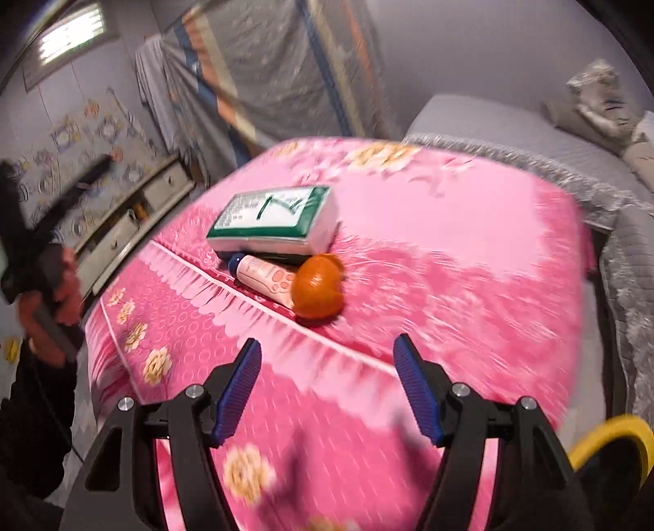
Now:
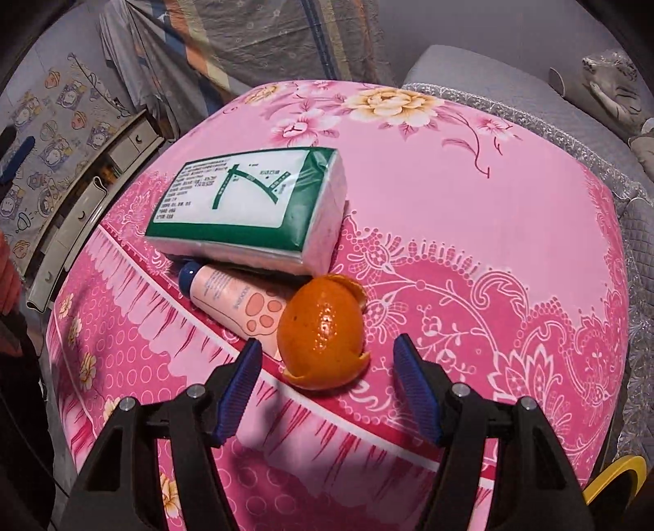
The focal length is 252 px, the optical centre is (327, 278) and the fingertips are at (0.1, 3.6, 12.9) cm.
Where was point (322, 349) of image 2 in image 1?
[314, 293]
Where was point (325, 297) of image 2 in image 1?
[318, 264]
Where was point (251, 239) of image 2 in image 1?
[278, 233]
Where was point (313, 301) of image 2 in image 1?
[310, 267]
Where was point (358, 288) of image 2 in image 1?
[341, 264]
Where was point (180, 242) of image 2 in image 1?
[233, 240]
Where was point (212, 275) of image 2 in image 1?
[252, 260]
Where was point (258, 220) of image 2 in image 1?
[283, 223]
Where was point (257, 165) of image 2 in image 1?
[284, 195]
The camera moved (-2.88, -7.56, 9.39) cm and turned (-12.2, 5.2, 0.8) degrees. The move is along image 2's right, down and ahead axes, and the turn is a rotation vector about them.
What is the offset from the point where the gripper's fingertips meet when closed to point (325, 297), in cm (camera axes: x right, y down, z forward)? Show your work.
Same point in image 1: (318, 264)
Lens distortion: small
Corrected for the turn = (318, 264) rotated by (12.2, -5.2, -0.8) degrees = (294, 209)
Disparity in y = 209 - 297 = -88 px
Pixels from centre = 209 - 278 = -69 px
Depth = (focal length * move down - pixels from centre * move ahead) / disparity = (252 * (-7.56) - (-69) * 9.39) / (-88) = (-1905.12 - (-647.91)) / (-88) = -1257.21 / (-88) = 14.3 cm
Right of the camera = (x - centre x) * depth / focal length = (325 - 327) * 14.3 / 252 = -0.1 cm
Down from the camera = (y - centre y) * depth / focal length = (297 - 278) * 14.3 / 252 = 1.1 cm
From the fingertips = (right, down, depth) - fingertips = (-0.1, 1.1, 14.3) - (0.1, 3.6, 12.9) = (-0.2, -2.5, 1.4) cm
Is that point where the fingertips would close? no
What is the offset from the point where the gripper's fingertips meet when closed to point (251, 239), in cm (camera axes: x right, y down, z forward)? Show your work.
Same point in image 1: (278, 233)
Lens distortion: small
Corrected for the turn = (278, 233) rotated by (12.2, -5.2, -0.8) degrees = (249, 174)
Disparity in y = 174 - 239 = -65 px
Pixels from centre = 174 - 278 = -104 px
Depth = (focal length * move down - pixels from centre * move ahead) / disparity = (252 * (-7.56) - (-104) * 9.39) / (-65) = (-1905.12 - (-976.56)) / (-65) = -928.56 / (-65) = 14.3 cm
Right of the camera: about -4.5 cm
Down from the camera: about -2.3 cm
From the fingertips = (right, down, depth) - fingertips = (-4.5, -2.3, 14.3) - (0.1, 3.6, 12.9) = (-4.6, -5.9, 1.4) cm
Is that point where the fingertips would close? no
